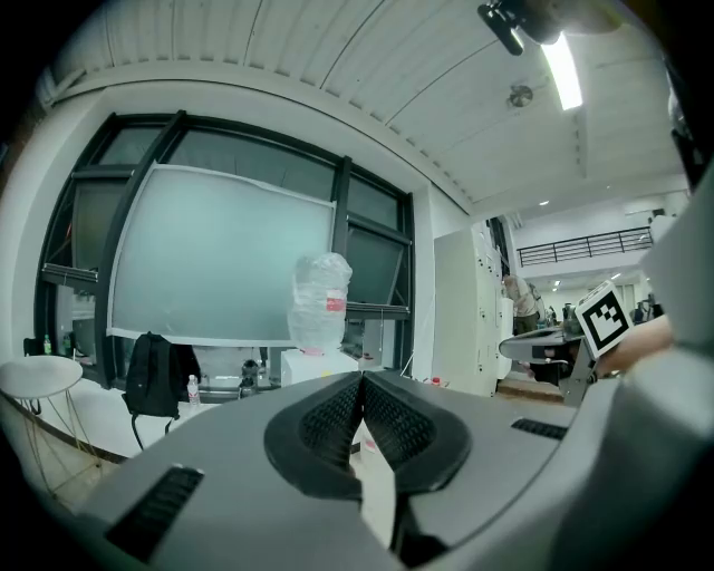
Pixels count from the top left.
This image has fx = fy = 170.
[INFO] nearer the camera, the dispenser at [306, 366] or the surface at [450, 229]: The dispenser at [306, 366].
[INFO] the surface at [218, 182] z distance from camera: 0.9 metres.
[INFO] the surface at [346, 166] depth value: 1.5 metres.
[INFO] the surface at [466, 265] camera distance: 1.3 metres.
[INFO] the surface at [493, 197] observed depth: 2.1 metres.
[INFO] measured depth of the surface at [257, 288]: 1.1 metres.
